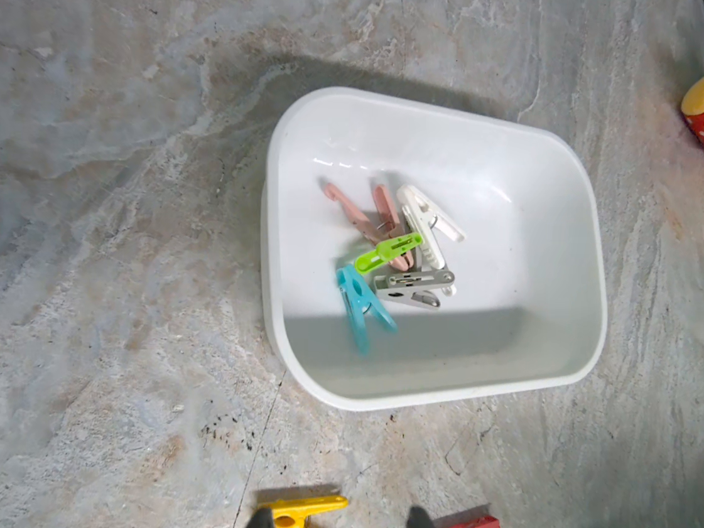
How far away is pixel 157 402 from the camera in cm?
23.2

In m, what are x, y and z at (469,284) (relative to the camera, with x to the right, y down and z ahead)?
(0.093, 0.017, 0.339)

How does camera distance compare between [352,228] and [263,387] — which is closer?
[263,387]

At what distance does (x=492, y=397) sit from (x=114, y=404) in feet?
0.873

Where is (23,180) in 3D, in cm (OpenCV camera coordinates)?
(-17.5, -4.1, 22.2)

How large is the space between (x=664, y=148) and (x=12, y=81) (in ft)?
1.966

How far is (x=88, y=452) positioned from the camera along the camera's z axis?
21.4cm

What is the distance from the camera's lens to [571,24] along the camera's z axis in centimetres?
45.2

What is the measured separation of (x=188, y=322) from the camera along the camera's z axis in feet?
0.807

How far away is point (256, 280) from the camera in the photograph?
0.877 feet

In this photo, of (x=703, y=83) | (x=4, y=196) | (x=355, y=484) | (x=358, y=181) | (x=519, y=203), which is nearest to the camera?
(x=4, y=196)

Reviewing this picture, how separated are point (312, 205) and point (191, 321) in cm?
10.6

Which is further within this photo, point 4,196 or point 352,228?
point 352,228

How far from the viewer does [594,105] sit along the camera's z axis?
0.449 m

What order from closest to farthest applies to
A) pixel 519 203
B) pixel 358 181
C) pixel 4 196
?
pixel 4 196 → pixel 358 181 → pixel 519 203

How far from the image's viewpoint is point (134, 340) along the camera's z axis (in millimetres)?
232

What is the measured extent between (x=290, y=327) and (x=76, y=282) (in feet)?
0.400

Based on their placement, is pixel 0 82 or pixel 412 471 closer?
pixel 0 82

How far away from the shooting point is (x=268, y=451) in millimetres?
254

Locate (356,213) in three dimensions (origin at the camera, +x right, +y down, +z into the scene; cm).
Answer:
(0.3, -3.1, 29.2)

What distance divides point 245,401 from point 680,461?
1.450 feet

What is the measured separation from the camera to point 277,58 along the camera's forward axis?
29.9cm

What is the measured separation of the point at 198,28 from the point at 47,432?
0.790 feet
